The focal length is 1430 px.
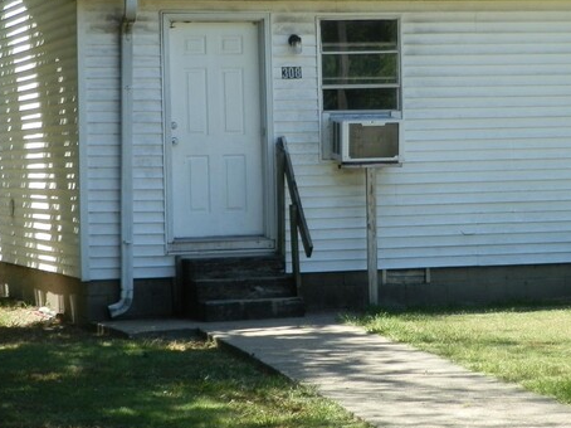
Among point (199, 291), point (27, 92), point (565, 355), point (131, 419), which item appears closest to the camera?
point (131, 419)

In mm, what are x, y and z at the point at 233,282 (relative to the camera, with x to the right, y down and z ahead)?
(-478, 627, 13177)

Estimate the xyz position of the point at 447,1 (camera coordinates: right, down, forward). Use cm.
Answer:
(160, -210, 1408)

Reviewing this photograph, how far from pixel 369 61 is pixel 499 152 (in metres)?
1.62

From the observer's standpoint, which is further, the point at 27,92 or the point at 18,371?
the point at 27,92

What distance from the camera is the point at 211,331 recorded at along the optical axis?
12.2 m

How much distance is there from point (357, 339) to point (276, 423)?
330cm

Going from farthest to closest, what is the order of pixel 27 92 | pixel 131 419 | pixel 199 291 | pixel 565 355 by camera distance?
pixel 27 92, pixel 199 291, pixel 565 355, pixel 131 419

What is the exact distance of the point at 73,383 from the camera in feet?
32.5

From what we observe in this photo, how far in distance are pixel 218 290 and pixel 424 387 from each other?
13.9 feet

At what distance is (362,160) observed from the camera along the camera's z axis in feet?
44.4

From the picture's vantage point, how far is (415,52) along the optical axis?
14.1 meters

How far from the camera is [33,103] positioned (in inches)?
597

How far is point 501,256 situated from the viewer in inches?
566

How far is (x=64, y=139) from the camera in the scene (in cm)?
1393

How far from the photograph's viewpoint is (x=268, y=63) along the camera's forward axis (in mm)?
13775

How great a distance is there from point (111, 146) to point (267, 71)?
168cm

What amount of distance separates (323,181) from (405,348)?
3.39 metres

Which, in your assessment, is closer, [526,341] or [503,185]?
[526,341]

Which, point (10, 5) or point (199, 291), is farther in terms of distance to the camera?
point (10, 5)

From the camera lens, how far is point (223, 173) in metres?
13.8

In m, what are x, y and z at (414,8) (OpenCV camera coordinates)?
(1.27, -2.03, 14.03)

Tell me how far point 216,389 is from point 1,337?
4.02 meters
